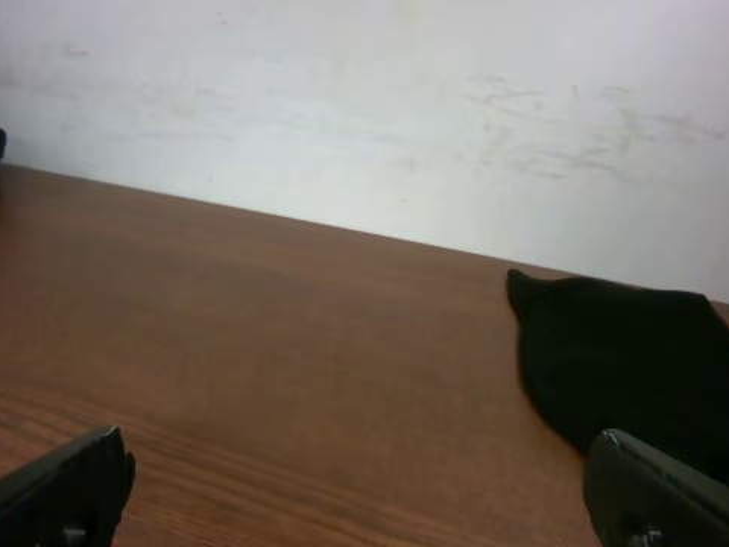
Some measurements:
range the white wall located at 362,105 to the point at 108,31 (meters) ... 0.342
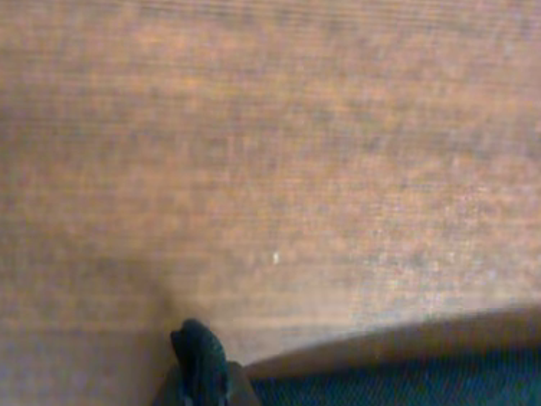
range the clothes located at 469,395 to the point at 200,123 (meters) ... 0.087
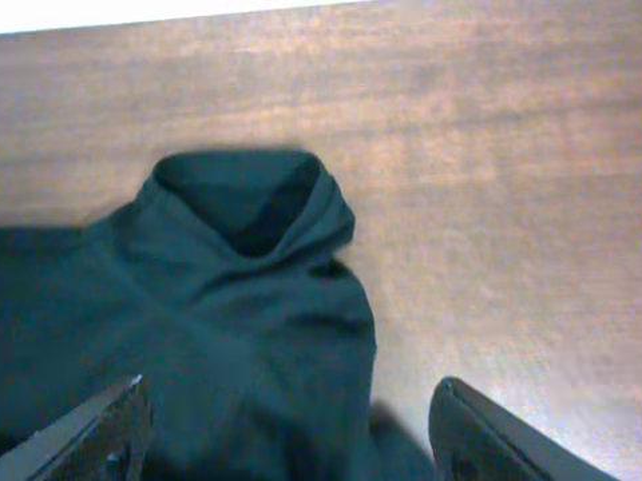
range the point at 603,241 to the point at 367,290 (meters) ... 0.157
